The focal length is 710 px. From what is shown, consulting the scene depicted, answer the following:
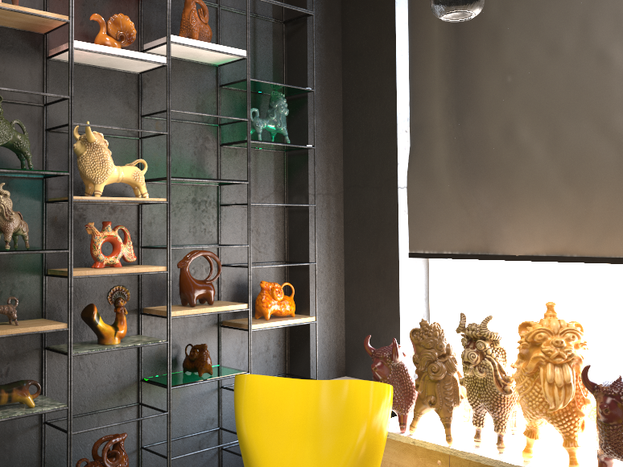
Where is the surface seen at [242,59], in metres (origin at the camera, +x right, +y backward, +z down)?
(-0.37, -3.82, -0.94)

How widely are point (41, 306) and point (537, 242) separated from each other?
2371 mm

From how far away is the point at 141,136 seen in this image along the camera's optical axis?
3636 millimetres

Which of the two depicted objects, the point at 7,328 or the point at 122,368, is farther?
the point at 122,368

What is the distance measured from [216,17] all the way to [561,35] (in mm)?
1857

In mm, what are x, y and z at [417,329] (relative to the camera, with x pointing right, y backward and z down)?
(473, -3208, 429)

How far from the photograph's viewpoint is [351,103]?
436cm

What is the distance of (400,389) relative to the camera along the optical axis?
10.9ft

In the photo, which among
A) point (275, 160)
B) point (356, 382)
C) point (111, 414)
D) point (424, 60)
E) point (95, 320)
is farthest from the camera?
point (275, 160)

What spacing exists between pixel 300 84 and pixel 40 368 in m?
2.14

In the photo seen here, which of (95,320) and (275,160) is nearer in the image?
(95,320)

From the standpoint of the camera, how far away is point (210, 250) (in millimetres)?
3950

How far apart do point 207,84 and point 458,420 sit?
221 centimetres

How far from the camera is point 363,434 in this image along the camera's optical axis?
107 inches

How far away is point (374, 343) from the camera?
4.25 meters

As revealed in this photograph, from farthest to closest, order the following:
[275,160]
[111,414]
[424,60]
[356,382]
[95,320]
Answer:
[275,160], [424,60], [111,414], [95,320], [356,382]

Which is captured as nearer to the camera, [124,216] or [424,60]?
[124,216]

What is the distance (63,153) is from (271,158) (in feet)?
4.26

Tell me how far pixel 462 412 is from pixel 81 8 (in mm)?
2732

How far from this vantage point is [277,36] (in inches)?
169

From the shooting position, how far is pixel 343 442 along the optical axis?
2.72 m

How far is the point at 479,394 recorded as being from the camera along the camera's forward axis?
304cm

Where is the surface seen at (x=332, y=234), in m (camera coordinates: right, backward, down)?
(0.13, -4.36, 0.01)
